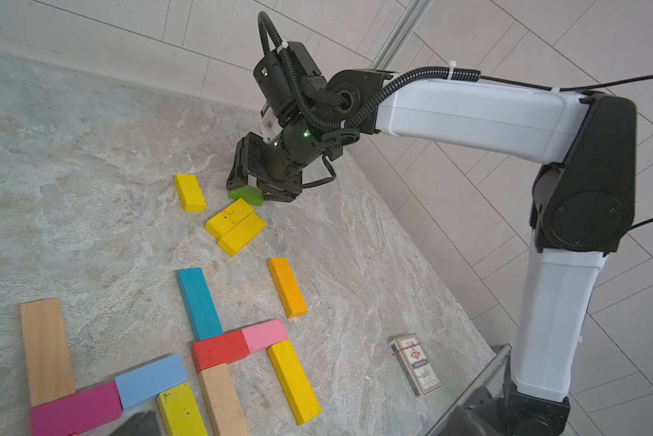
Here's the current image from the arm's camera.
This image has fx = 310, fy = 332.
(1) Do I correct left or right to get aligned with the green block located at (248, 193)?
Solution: Left for the green block located at (248, 193).
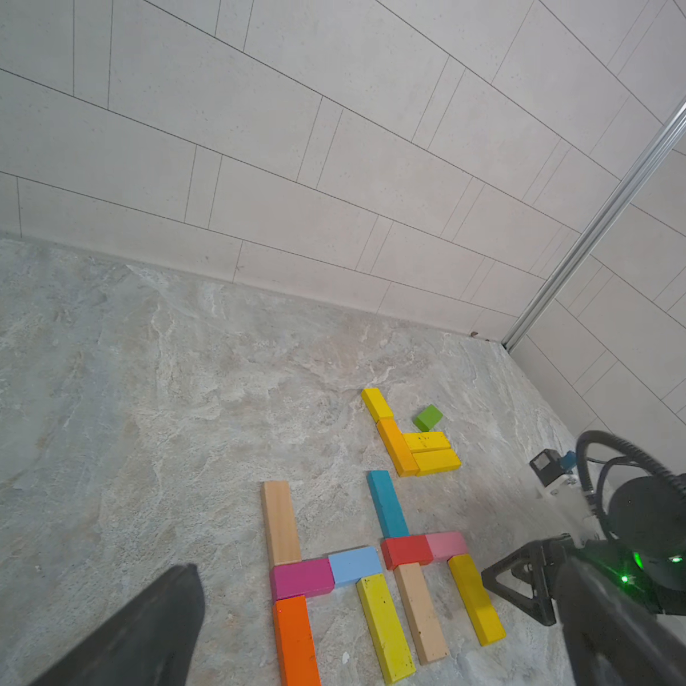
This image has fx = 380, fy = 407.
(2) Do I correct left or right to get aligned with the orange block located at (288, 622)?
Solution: Left for the orange block located at (288, 622).
